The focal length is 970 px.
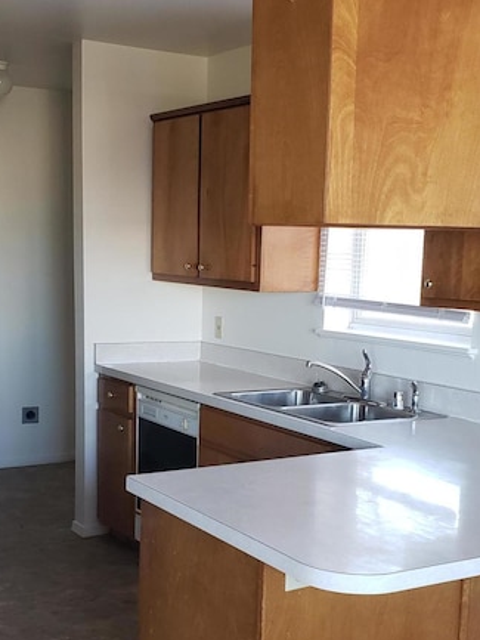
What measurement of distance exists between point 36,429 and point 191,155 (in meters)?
2.66

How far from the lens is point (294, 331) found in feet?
14.9

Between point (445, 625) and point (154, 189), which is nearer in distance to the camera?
point (445, 625)

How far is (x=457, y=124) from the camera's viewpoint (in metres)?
2.26

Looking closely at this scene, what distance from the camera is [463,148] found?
2.28 meters

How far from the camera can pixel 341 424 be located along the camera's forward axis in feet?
11.1

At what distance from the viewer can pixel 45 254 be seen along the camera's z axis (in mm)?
6498

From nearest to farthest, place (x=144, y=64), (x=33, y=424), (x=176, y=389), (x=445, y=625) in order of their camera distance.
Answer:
(x=445, y=625), (x=176, y=389), (x=144, y=64), (x=33, y=424)

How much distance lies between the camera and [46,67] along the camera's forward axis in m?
5.58

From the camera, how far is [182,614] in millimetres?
2346

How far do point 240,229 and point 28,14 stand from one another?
1266 mm

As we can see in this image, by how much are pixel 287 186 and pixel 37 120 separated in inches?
178

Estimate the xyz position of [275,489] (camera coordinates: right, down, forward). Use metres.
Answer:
(0.09, 0.42, 2.36)

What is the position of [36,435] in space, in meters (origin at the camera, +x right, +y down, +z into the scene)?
(-1.39, 0.78, 6.53)

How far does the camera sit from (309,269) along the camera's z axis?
4380 mm

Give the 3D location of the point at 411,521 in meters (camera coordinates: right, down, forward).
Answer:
(0.39, 0.45, 2.15)

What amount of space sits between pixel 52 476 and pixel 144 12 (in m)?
3.16

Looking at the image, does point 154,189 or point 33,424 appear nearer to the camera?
point 154,189

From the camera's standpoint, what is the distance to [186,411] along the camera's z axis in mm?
4193

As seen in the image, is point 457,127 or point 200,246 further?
point 200,246

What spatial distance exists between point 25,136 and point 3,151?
18 centimetres

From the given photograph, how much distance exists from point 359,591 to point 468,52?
4.07 ft

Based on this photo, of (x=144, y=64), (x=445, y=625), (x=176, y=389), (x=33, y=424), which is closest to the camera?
(x=445, y=625)
